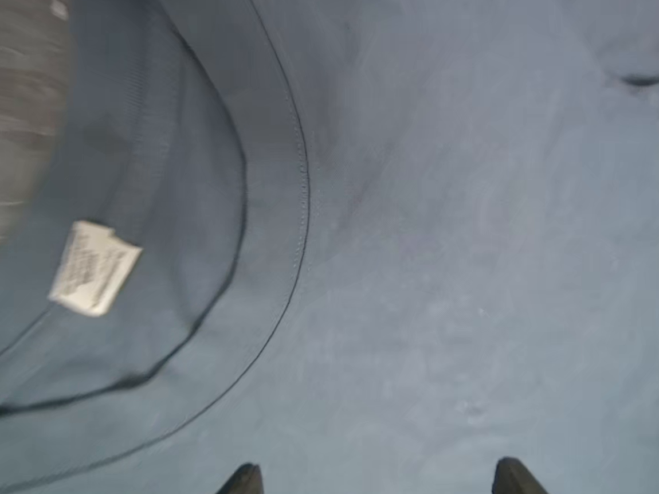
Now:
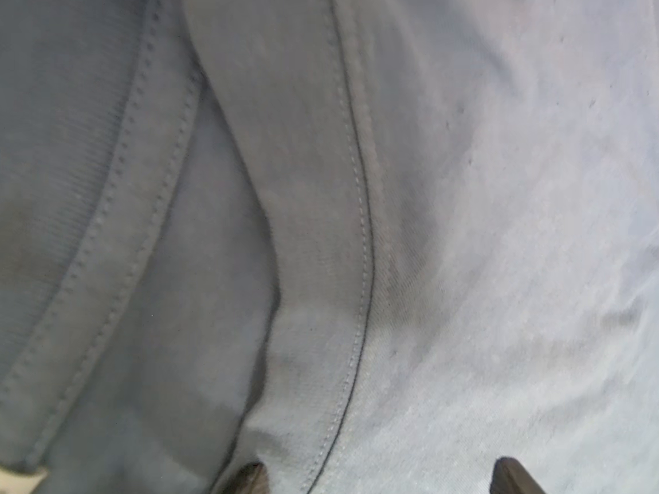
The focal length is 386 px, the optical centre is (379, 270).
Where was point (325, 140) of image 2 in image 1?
out of view
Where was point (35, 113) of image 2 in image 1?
out of view
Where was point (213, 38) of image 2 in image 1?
out of view
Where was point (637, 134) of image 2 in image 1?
out of view
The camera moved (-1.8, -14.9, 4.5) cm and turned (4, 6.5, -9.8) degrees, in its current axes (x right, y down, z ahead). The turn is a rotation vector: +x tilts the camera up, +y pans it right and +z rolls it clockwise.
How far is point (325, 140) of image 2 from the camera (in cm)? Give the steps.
Match in image 1: out of view, so can't triangulate
Depth by eye ≈ 8.8 cm
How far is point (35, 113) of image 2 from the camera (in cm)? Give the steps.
Match in image 1: out of view, so can't triangulate
Depth by eye ≈ 6.2 cm
